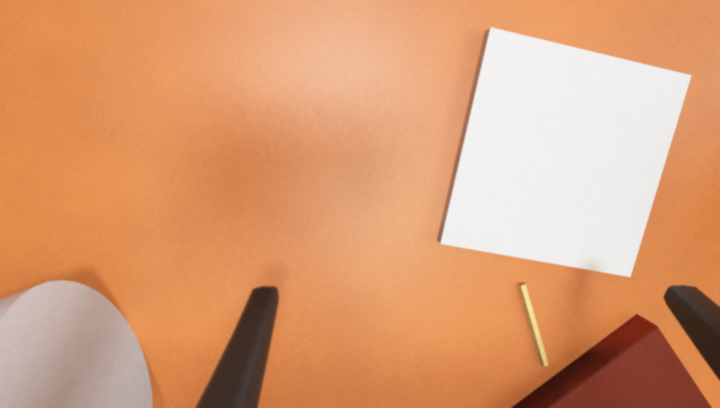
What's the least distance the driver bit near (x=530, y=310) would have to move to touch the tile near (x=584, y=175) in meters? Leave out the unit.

0.01

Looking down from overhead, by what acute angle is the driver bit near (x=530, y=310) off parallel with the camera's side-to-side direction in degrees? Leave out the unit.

71

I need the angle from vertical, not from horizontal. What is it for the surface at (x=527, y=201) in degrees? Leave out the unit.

90

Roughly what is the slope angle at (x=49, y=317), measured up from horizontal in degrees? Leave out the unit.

90

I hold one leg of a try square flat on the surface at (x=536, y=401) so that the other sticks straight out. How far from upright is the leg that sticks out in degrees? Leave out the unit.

90

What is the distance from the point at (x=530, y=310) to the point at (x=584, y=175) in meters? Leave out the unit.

0.05

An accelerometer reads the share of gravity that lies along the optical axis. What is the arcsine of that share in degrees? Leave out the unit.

79

